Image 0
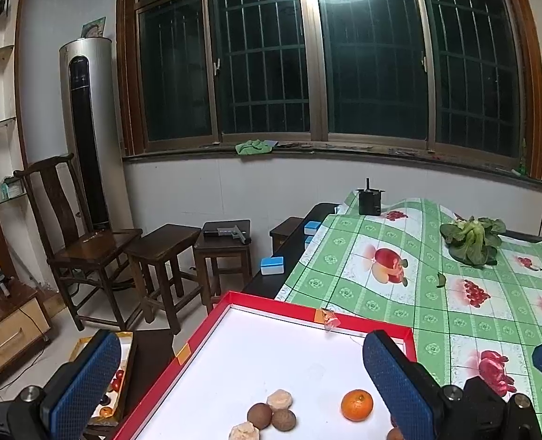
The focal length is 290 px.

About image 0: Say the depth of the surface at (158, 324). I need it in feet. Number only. 4.7
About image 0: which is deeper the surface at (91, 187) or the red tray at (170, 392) surface at (91, 187)
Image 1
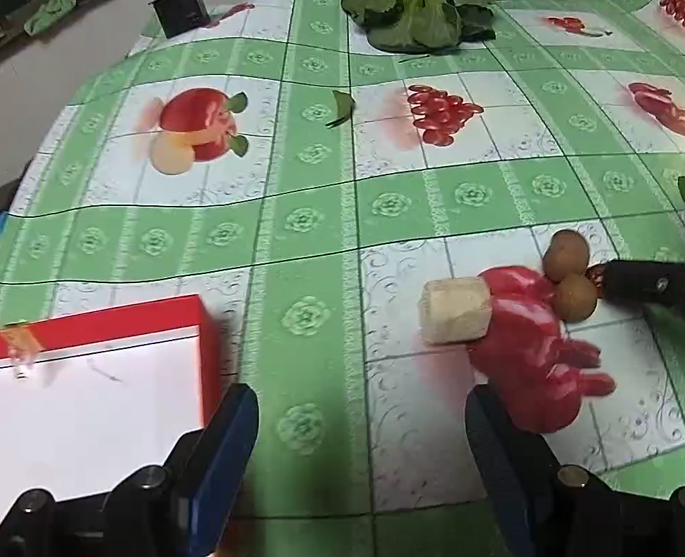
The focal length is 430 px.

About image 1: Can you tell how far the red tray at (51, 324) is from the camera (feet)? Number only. 0.6
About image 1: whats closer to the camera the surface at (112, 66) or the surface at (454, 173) surface at (454, 173)
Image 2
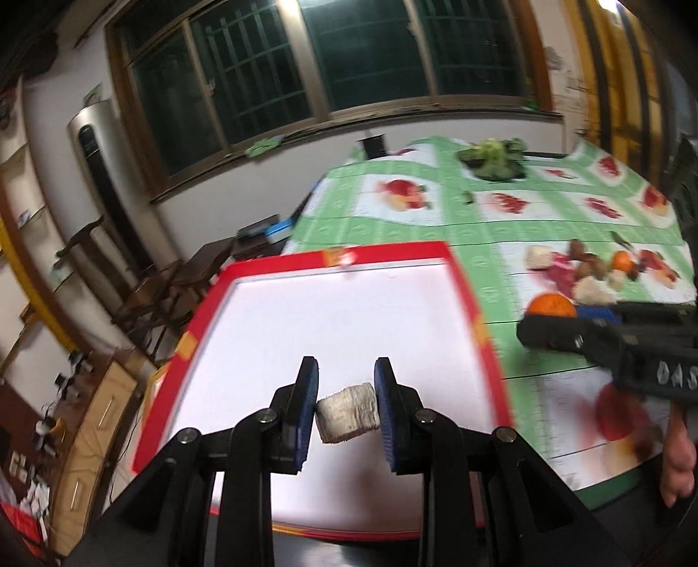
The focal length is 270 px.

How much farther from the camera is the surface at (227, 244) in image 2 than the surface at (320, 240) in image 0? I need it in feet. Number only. 2.4
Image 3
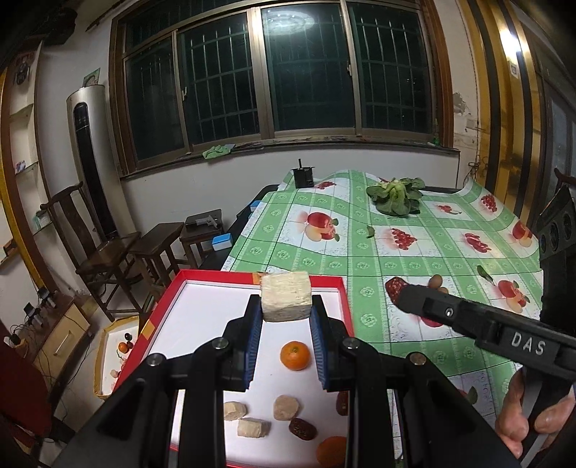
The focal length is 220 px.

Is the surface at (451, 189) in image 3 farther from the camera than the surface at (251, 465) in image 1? Yes.
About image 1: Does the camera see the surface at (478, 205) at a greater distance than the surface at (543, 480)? Yes.
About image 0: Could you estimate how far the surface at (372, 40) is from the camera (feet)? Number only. 4.4
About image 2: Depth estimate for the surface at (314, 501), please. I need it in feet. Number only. 0.4
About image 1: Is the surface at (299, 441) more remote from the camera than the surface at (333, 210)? No.
